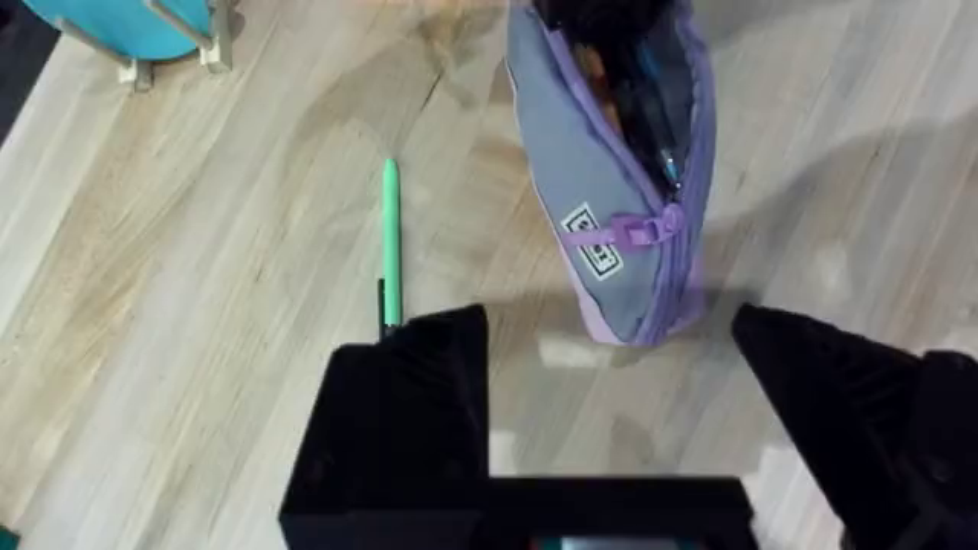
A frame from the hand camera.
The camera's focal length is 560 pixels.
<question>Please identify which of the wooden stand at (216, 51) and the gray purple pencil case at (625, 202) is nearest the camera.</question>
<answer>the gray purple pencil case</answer>
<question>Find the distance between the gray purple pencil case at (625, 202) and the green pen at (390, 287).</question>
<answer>about 168 mm</answer>
